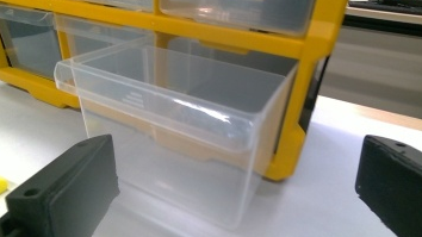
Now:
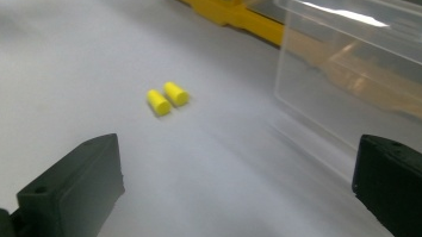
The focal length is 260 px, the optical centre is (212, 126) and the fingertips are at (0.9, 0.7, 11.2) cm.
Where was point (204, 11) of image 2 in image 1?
[41, 95]
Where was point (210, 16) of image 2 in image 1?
[48, 99]
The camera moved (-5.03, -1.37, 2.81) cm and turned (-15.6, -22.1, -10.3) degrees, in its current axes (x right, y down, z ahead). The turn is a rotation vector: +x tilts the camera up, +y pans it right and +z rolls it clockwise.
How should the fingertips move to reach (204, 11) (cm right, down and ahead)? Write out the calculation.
Same point in image 1: (41, 95)
Lens distortion: small
With the camera's turn undone = (41, 95) rotated by (15.6, 22.1, 10.3) degrees = (166, 9)
Shift in x = 166 - 204 = -38 px
Pixels from centre = 166 - 212 = -46 px
Depth = (focal length × move right - pixels from centre × move ahead) / shift = (260 × (-5.03) - (-46) × 2.81) / (-38) = (-1307.8 - (-129.26)) / (-38) = -1178.54 / (-38) = 31.0 cm
Right of the camera ≈ -1.0 cm
Down from the camera ≈ -13.9 cm
Offset = (right, down, depth) - fingertips = (-1.0, -13.9, 31.0) - (0.9, 0.7, 11.2) = (-1.9, -14.6, 19.8) cm
Would closing now pinch that exact spot? no
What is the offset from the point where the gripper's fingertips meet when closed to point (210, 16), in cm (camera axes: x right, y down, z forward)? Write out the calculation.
Same point in image 1: (48, 99)
Lens distortion: small
With the camera's turn undone = (48, 99) rotated by (15.6, 22.1, 10.3) degrees = (171, 14)
Shift in x = 171 - 210 = -39 px
Pixels from centre = 171 - 212 = -41 px
Depth = (focal length × move right - pixels from centre × move ahead) / shift = (260 × (-5.03) - (-41) × 2.81) / (-39) = (-1307.8 - (-115.21)) / (-39) = -1192.59 / (-39) = 30.6 cm
Right of the camera ≈ -0.3 cm
Down from the camera ≈ -13.1 cm
Offset = (right, down, depth) - fingertips = (-0.3, -13.1, 30.6) - (0.9, 0.7, 11.2) = (-1.2, -13.8, 19.4) cm
Would closing now pinch that exact spot? no
